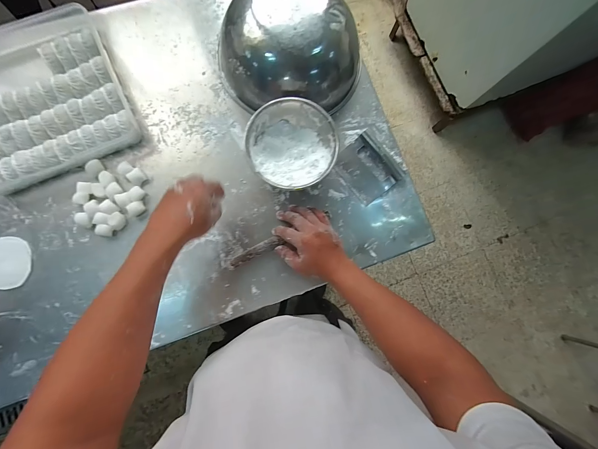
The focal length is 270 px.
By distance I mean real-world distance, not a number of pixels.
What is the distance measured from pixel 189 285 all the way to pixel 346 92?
521 millimetres

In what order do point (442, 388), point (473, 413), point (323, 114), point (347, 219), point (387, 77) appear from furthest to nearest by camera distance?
1. point (387, 77)
2. point (347, 219)
3. point (323, 114)
4. point (442, 388)
5. point (473, 413)

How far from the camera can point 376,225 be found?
1.857 ft

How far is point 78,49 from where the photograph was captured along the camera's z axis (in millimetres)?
533

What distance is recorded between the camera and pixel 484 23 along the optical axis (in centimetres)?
117.2

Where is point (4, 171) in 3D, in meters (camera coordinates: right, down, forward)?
(-0.537, -0.097, 0.491)

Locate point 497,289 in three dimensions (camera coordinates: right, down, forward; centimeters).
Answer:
(107.9, 35.3, 146.3)

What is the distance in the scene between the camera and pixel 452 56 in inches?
52.50

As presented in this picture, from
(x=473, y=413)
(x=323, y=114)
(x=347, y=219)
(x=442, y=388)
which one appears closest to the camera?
(x=473, y=413)

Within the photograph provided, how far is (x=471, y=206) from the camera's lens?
4.948 ft

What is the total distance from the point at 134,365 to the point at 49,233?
1.293ft

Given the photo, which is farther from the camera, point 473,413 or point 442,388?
point 442,388

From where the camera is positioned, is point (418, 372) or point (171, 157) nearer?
point (418, 372)

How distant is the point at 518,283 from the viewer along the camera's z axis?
1.464m

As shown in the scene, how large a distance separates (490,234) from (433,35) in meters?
1.102

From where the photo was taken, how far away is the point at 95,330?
0.295m

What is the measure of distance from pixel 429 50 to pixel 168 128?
1459 millimetres

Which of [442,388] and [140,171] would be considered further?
[140,171]

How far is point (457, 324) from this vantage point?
56.37 inches

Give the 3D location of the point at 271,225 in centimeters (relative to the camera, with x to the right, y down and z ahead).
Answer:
(-5.6, 0.2, 54.9)

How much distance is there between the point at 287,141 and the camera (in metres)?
0.550

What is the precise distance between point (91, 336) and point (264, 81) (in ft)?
1.716

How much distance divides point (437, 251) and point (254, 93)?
131.8 cm
